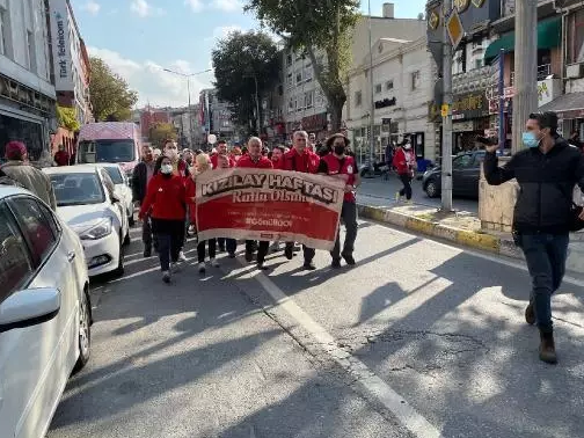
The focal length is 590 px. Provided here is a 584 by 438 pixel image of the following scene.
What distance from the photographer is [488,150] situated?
4.81 metres

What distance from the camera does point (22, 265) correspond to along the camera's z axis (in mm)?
3263

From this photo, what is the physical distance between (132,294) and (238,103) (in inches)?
2257

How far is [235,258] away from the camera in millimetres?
8864

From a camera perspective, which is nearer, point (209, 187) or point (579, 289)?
point (579, 289)

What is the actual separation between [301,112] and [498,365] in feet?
169

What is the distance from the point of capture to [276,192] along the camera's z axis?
7923 mm

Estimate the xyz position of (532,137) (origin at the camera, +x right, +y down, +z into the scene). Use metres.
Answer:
(1.84, -0.62, 4.48)

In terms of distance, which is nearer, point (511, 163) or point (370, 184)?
point (511, 163)

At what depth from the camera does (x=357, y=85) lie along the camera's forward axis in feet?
137

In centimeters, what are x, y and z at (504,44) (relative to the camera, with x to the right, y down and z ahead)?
(869, -713, 2397)

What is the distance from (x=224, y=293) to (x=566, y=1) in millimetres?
20107

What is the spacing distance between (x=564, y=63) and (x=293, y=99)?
3679 centimetres

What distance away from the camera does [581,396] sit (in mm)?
3768

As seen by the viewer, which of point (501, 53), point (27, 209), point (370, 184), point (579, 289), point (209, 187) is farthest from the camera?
point (370, 184)

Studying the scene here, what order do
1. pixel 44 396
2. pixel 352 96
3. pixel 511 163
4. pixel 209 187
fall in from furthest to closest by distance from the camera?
pixel 352 96, pixel 209 187, pixel 511 163, pixel 44 396

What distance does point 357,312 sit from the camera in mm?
5812

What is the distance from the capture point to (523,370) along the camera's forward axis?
422 centimetres

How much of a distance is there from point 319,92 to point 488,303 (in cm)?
4503

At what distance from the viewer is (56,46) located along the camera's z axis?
31.6 metres

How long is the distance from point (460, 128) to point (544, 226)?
2545 cm

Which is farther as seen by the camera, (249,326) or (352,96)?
(352,96)

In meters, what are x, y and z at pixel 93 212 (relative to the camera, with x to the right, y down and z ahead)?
(-2.62, -0.08, 7.83)
